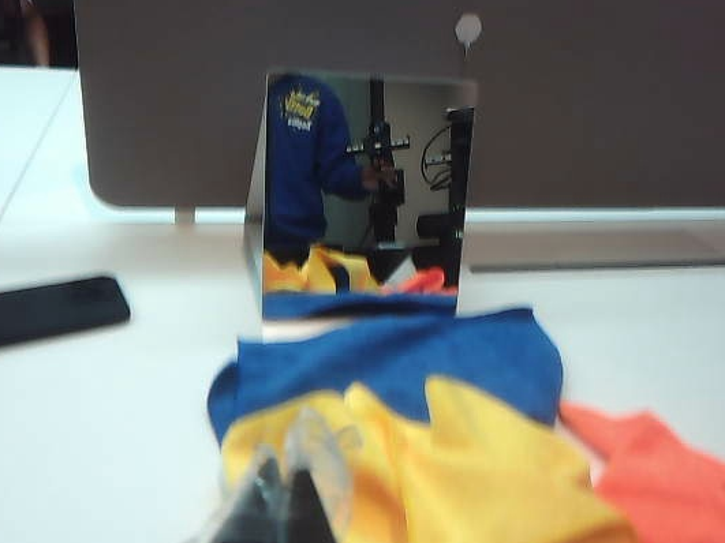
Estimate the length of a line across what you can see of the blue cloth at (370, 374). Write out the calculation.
Actual size ≈ 29.4 cm
Opposite edges: (213, 383), (559, 364)
Apparent size = √((559 − 213)² + (383 − 364)²) = 347 px
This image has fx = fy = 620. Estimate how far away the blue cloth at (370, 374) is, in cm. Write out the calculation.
Distance from the camera = focal length × actual size / apparent size = 620 × 29.4 / 347 = 52.5 cm
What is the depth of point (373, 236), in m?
0.600
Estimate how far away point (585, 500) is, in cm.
34.2
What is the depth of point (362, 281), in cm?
61.3
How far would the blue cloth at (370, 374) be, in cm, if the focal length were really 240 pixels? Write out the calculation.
Distance from the camera = focal length × actual size / apparent size = 240 × 29.4 / 347 = 20.3 cm
